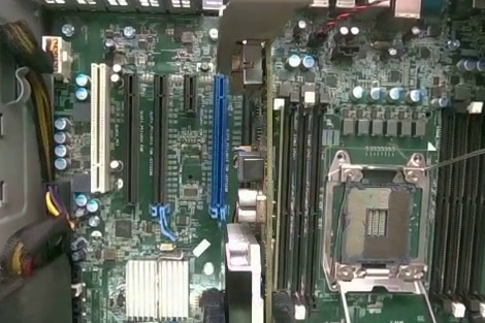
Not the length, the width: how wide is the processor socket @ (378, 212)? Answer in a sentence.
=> The processor socket @ (378, 212) is approximately 3.1 inches in width.
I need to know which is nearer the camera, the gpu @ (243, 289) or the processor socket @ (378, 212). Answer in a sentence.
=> Between the processor socket @ (378, 212) and the gpu @ (243, 289), the nearer to the camera turns out to be the gpu.
